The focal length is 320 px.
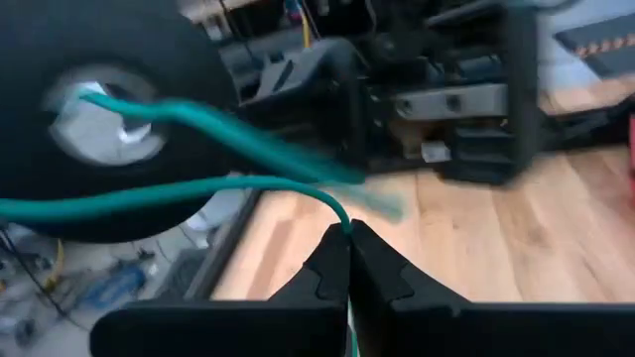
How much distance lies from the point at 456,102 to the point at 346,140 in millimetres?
43

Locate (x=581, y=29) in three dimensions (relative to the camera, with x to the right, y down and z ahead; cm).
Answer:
(177.9, -103.6, 216.0)

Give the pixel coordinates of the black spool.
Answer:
[104, 119]

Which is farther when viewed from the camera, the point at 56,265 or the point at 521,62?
the point at 56,265

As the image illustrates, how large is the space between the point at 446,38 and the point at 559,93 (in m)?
0.54

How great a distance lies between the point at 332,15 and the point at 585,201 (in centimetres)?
36.3

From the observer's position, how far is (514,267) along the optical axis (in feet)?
1.07

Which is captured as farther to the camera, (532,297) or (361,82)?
(532,297)

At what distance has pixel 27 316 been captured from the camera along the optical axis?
69.44 inches

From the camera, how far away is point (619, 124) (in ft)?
1.26

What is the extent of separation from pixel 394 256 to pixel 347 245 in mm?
13

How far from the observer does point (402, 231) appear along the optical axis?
1.341 feet

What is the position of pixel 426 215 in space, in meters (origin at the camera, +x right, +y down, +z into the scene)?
(0.137, 0.044, 0.416)

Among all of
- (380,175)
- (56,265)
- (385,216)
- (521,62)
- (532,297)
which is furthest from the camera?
(56,265)

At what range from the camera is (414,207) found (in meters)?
0.43

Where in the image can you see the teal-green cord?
(213,185)

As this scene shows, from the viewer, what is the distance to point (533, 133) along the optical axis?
0.318 feet

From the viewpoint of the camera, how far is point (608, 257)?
0.30 m

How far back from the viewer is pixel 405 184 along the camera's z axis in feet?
1.56
